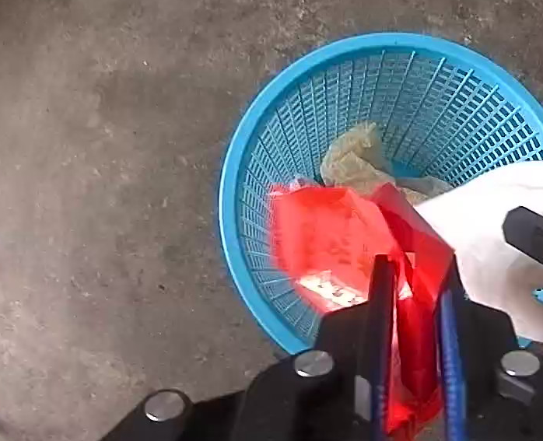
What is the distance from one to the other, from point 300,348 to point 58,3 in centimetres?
58.1

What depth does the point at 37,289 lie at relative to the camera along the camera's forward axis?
1.746ft

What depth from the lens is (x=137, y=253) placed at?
0.531m

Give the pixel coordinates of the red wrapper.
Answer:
(345, 242)

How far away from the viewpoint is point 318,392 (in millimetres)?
77

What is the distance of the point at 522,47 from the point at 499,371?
60.6cm

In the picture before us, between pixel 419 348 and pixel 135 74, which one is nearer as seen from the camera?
pixel 419 348

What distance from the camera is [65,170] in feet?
1.807

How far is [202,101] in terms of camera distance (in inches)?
21.74

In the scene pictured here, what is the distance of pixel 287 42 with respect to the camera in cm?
55.8

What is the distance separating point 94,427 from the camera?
0.504 m

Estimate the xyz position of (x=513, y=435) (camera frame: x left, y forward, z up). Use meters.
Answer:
(-0.035, 0.063, -0.035)

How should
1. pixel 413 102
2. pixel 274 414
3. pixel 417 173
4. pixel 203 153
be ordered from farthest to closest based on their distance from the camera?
pixel 203 153
pixel 417 173
pixel 413 102
pixel 274 414

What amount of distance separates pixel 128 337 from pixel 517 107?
45.7cm

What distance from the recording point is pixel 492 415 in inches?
2.64

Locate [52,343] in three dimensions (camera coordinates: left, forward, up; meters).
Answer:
(0.271, 0.522, -0.150)

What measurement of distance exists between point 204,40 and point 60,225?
28.6 cm

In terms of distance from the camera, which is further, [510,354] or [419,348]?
[419,348]

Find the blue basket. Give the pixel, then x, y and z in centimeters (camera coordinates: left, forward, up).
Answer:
[250,148], at (1.5, 31.9, 4.8)
